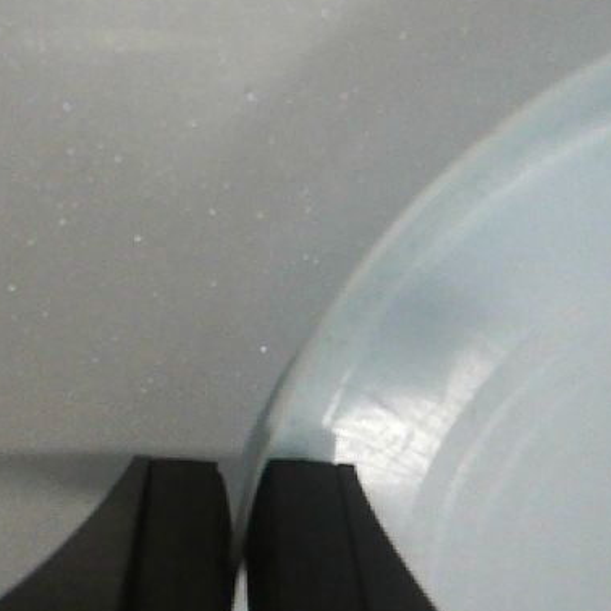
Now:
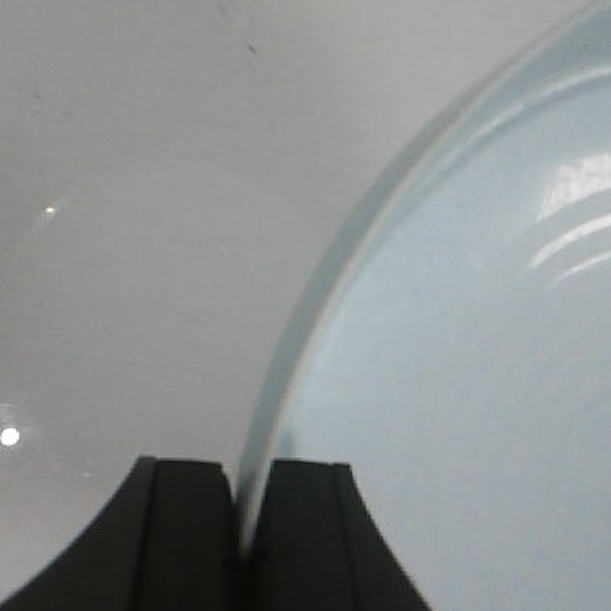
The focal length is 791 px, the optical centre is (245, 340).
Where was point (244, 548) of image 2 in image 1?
on the gripper
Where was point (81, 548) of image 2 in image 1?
on the gripper
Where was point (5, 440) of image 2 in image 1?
out of view
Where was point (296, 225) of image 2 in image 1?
out of view
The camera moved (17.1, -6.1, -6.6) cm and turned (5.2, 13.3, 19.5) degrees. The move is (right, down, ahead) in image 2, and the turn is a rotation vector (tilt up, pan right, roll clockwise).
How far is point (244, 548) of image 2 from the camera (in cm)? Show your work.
In image 1: it moves with the camera, so can't triangulate
Depth by eye ≈ 10.4 cm
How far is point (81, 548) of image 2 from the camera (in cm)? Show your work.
In image 1: it moves with the camera, so can't triangulate
Depth by eye ≈ 8.9 cm
